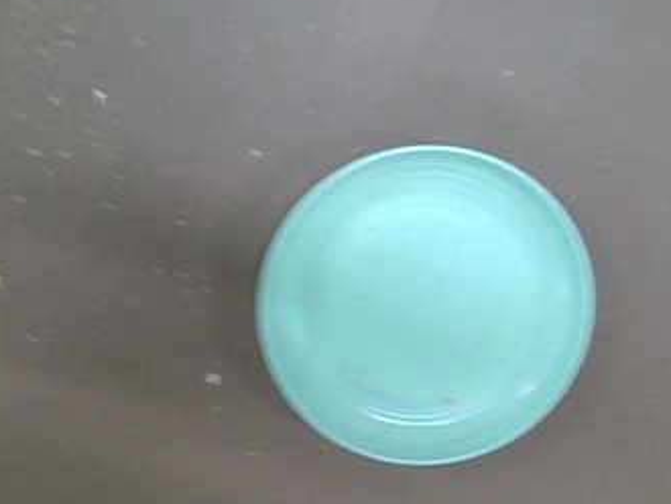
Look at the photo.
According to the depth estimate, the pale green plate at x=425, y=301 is 0.490 m from the camera.
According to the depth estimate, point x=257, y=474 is 0.518 m from the camera.
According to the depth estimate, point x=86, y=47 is 0.462 m from the camera.
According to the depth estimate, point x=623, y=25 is 0.463 m from the camera.
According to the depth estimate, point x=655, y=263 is 0.492 m from the camera.
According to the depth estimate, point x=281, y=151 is 0.476 m from the camera.
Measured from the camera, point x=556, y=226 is 0.470 m away.
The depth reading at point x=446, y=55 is 0.466 m.
